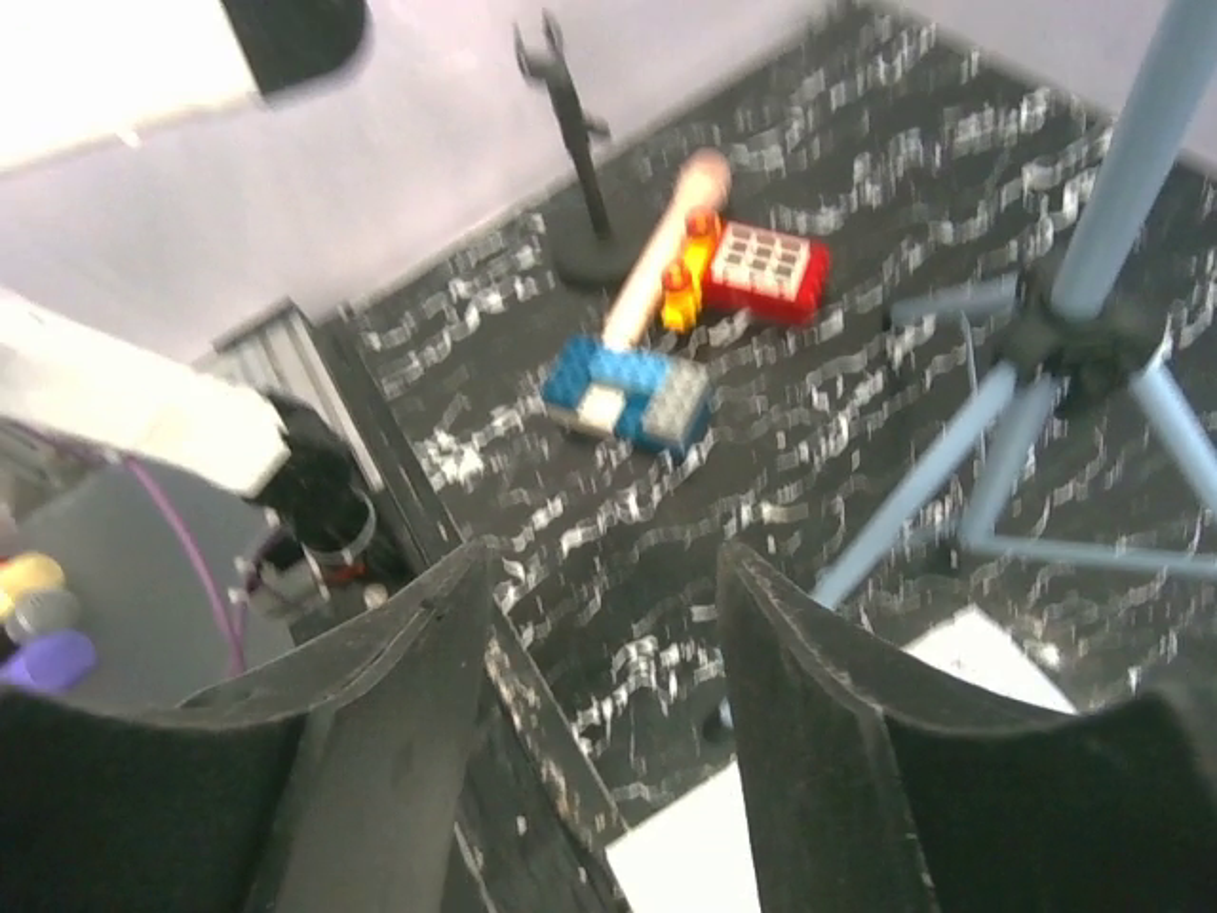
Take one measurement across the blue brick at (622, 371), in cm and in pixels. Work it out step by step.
Real span: about 6.5 cm
Endpoints: (590, 370), (666, 374)
Span in pixels = sqrt((666 - 590)^2 + (374 - 370)^2) = 76 px
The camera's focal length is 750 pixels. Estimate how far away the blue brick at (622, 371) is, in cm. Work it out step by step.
Depth = focal length * real span / span in pixels = 750 * 6.5 / 76 = 64.1 cm
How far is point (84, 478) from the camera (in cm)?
76.9
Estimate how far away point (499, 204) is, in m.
0.859
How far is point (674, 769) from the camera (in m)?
0.496
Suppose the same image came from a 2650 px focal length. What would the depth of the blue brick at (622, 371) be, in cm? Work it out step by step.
Depth = focal length * real span / span in pixels = 2650 * 6.5 / 76 = 226.6 cm
